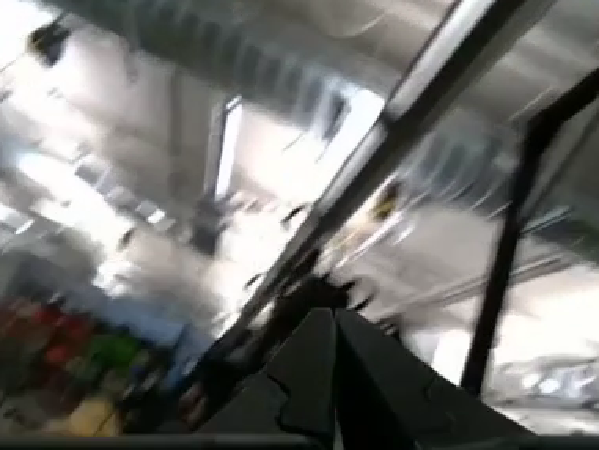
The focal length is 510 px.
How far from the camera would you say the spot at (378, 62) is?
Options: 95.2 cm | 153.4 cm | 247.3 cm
247.3 cm

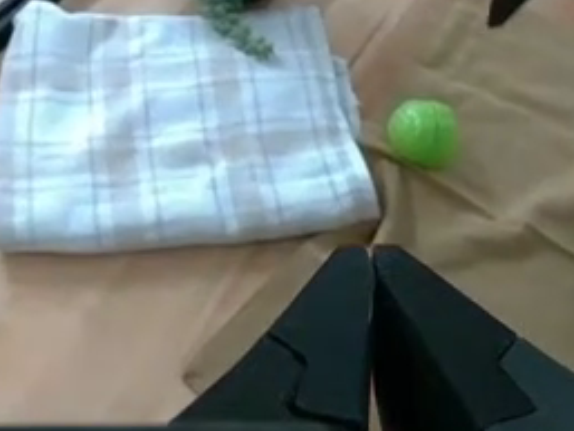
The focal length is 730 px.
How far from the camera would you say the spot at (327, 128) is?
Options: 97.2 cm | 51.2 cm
51.2 cm

